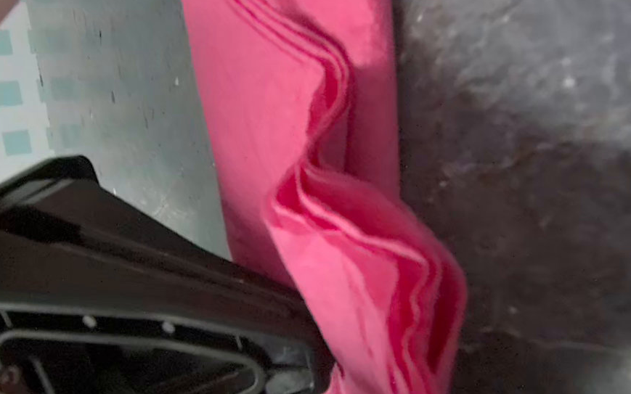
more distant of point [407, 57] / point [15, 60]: point [15, 60]
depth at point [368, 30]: 8.2 cm
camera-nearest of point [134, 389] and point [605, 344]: point [605, 344]
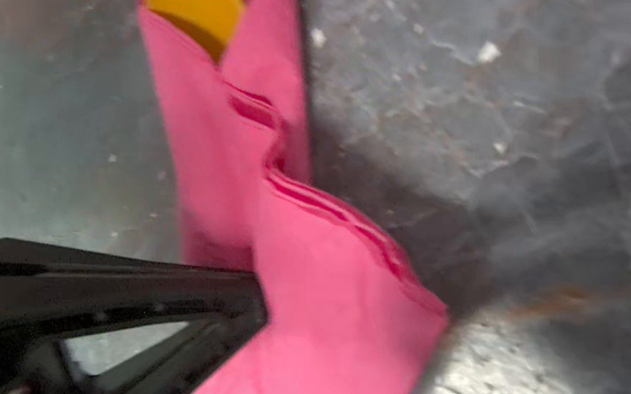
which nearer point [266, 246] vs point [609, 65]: point [609, 65]
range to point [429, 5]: 12.0 cm
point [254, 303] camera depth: 15.3 cm
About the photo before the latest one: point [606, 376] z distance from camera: 6.6 cm
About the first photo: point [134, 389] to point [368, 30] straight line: 10.1 cm
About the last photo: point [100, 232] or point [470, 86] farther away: point [100, 232]
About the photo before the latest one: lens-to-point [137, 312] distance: 9.9 cm
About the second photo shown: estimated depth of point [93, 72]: 23.5 cm
